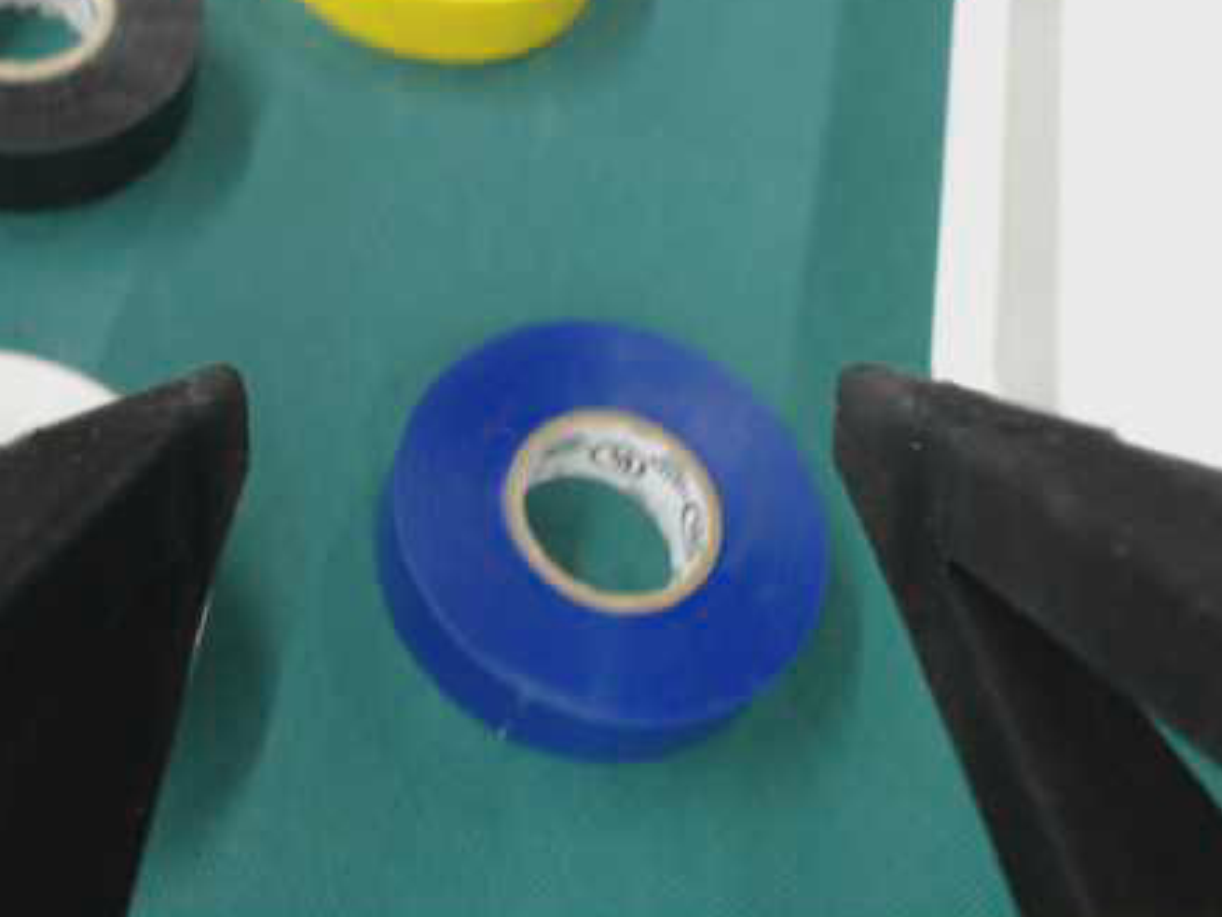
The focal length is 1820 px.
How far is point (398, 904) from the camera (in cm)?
27.7
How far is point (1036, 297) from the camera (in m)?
0.368
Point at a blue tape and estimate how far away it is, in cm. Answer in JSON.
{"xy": [451, 540], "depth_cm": 29.2}
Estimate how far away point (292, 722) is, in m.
0.289
